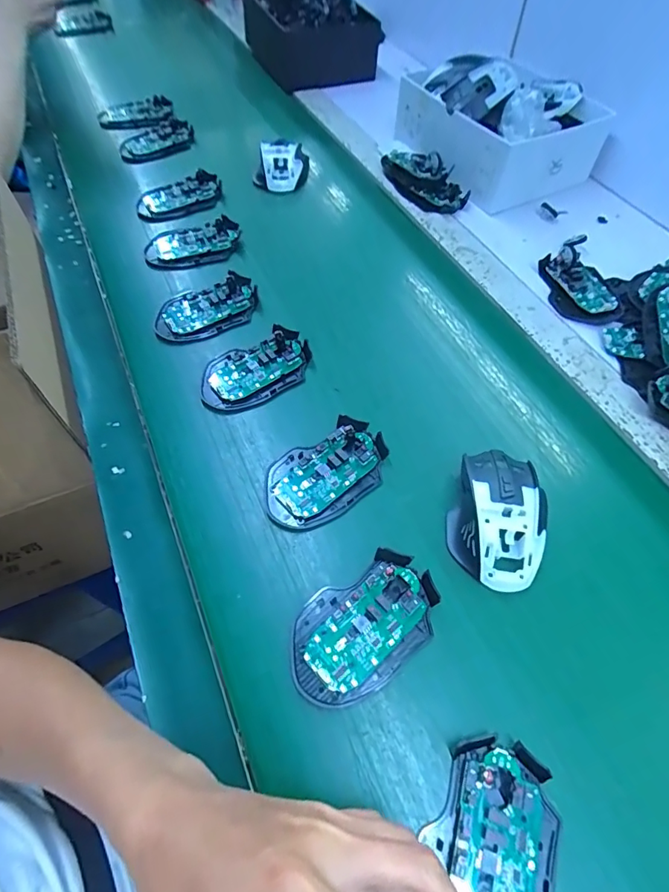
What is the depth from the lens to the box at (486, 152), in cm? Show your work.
Edge pixels: (395, 119), (599, 154)
Real size across the line of sight ~ 29.7 cm
Size in the image = sqrt((599 - 395)**2 + (154 - 119)**2) = 207 px
Focal length ~ 460 px
Distance from the camera = focal length * real size / size in the image = 460 * 29.7 / 207 = 66.0 cm
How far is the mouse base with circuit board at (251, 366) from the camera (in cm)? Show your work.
Edge pixels: (202, 402), (307, 342)
Real size across the line of sight ~ 12.0 cm
Size in the image = sqrt((307 - 202)**2 + (402 - 342)**2) = 121 px
Distance from the camera = focal length * real size / size in the image = 460 * 12.0 / 121 = 45.6 cm
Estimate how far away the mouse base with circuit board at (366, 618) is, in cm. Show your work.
Edge pixels: (302, 695), (427, 570)
Real size across the line of sight ~ 12.7 cm
Size in the image = sqrt((427 - 302)**2 + (695 - 570)**2) = 177 px
Distance from the camera = focal length * real size / size in the image = 460 * 12.7 / 177 = 33.0 cm
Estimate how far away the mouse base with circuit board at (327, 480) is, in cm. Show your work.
Edge pixels: (268, 516), (382, 436)
Real size across the line of sight ~ 11.9 cm
Size in the image = sqrt((382 - 268)**2 + (516 - 436)**2) = 139 px
Distance from the camera = focal length * real size / size in the image = 460 * 11.9 / 139 = 39.4 cm
